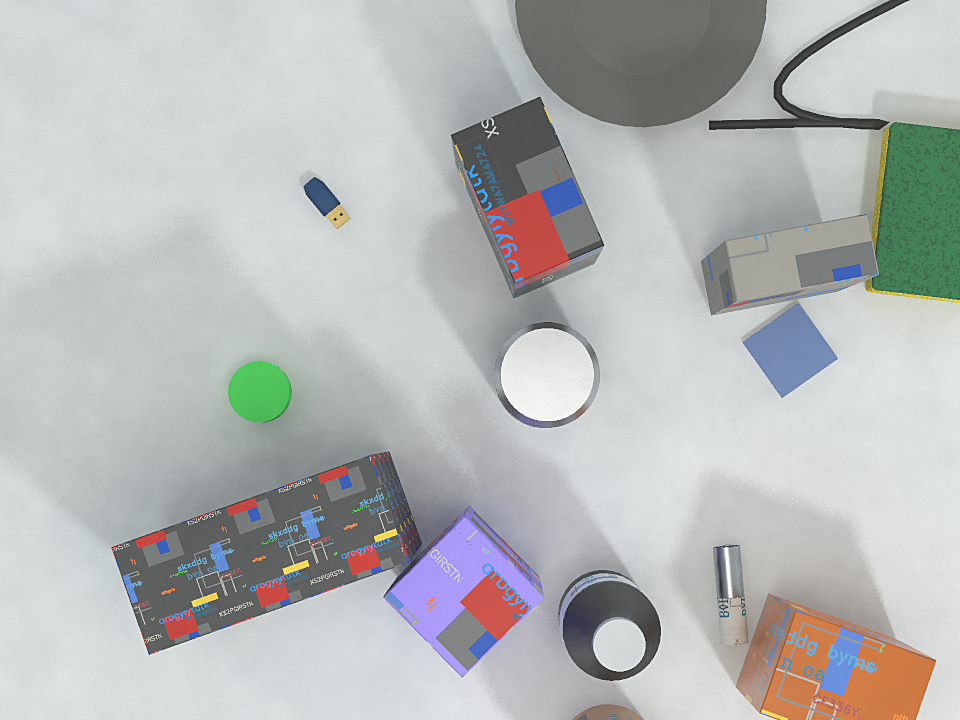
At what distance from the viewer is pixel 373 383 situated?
5.331 feet

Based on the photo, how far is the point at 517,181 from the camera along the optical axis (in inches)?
57.57

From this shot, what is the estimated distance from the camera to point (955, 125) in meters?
1.626

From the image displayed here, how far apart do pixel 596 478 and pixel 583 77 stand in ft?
0.883

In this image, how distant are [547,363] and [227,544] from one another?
24.1 centimetres

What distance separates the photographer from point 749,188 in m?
1.626

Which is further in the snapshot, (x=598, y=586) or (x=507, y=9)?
(x=507, y=9)

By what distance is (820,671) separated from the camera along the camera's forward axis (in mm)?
1465

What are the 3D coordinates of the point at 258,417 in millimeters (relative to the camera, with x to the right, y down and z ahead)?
(-147, 38, 1605)

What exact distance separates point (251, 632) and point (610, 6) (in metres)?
0.486

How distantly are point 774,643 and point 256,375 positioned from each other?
1.263 feet

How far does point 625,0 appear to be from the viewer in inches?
64.05

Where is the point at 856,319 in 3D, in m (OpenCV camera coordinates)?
(0.253, -0.027, 1.623)

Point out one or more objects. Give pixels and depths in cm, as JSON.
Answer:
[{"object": "bottle", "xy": [608, 625], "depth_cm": 138.9}, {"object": "box", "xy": [268, 551], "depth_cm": 139.3}]

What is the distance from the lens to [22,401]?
1.627 meters

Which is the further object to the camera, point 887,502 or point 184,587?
point 887,502

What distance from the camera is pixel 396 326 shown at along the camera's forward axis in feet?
5.335
